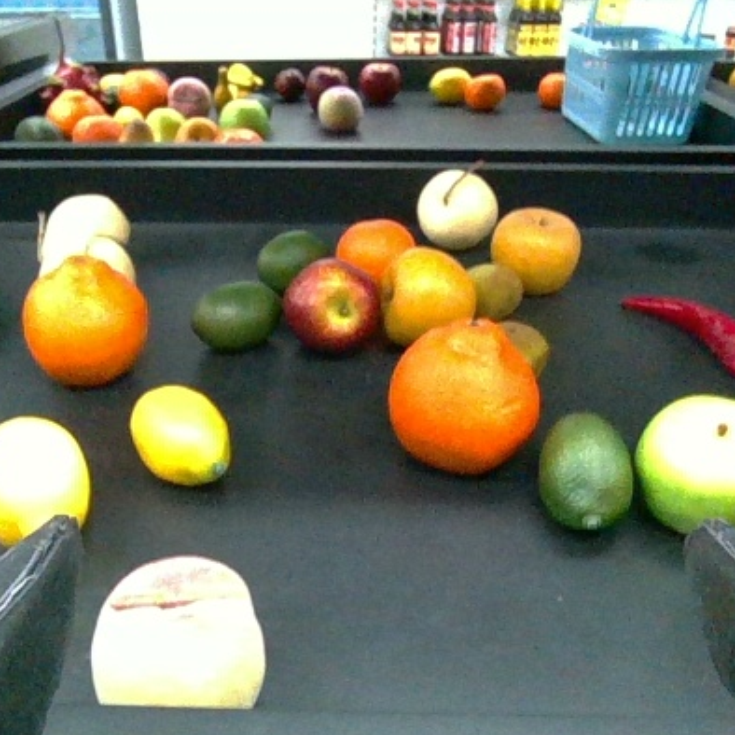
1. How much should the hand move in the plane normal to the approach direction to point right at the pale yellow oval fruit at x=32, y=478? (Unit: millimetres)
Go 177 millimetres left and 202 millimetres down.
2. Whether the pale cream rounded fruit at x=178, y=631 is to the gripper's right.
No.
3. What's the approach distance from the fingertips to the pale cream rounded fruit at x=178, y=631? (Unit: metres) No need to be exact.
Looks like 0.16 metres.
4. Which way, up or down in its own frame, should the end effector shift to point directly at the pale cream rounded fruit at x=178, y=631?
It's down in the gripper's frame.
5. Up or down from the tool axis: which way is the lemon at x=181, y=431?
The gripper should go down.
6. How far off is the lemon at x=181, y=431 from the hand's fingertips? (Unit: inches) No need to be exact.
16 inches away.
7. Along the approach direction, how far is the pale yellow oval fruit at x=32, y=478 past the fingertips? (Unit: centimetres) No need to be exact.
Still 28 centimetres.
